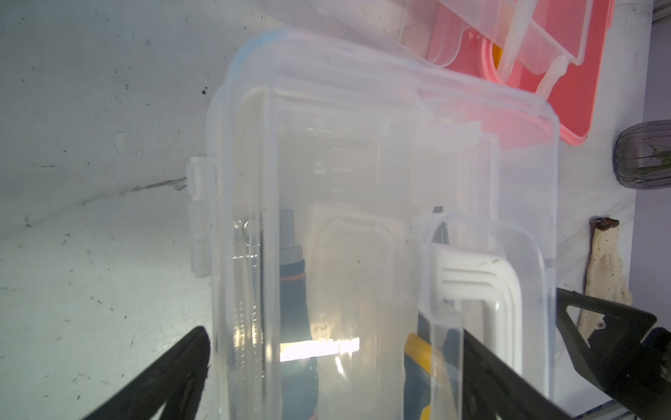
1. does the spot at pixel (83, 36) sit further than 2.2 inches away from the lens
yes
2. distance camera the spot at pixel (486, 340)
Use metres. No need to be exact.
0.10 metres
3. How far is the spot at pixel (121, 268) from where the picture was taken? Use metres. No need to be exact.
0.15 metres
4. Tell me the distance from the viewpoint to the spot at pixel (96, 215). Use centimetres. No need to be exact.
14 centimetres
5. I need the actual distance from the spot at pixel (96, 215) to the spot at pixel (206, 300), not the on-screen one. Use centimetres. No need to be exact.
8 centimetres
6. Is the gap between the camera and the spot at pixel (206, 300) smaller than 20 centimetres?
yes
